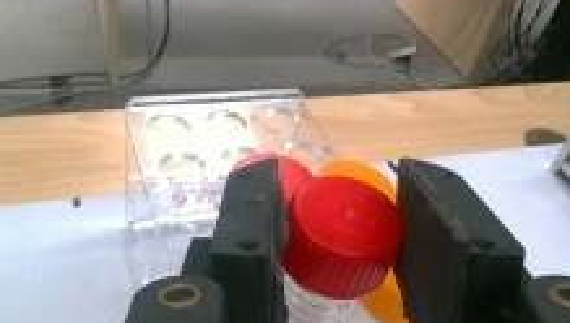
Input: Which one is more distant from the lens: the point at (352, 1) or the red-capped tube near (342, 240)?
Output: point at (352, 1)
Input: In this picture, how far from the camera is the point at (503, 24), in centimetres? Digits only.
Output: 177.3
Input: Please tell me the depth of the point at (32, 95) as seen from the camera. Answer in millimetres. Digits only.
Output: 1473
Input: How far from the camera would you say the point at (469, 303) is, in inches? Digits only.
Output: 3.0
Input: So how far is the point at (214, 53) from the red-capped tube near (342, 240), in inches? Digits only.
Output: 68.9
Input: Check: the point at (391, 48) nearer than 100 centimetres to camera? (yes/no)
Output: No.
